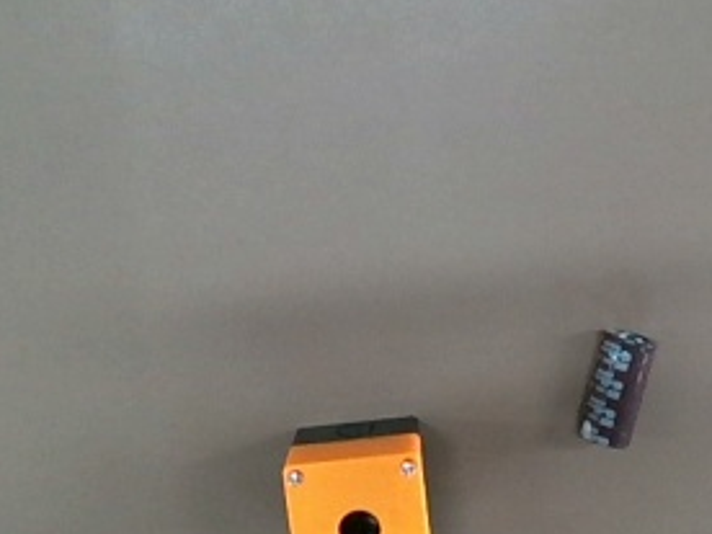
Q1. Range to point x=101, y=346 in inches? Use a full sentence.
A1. Point x=101, y=346 sits 22.6 inches from the camera.

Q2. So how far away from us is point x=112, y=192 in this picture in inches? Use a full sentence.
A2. The estimated depth of point x=112, y=192 from the camera is 22.0 inches.

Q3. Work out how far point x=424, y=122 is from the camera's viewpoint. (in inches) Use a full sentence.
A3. The estimated depth of point x=424, y=122 from the camera is 21.4 inches.

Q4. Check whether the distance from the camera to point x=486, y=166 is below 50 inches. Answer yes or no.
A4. yes

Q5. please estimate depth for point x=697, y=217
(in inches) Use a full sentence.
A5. Point x=697, y=217 appears at a camera distance of 21.5 inches.

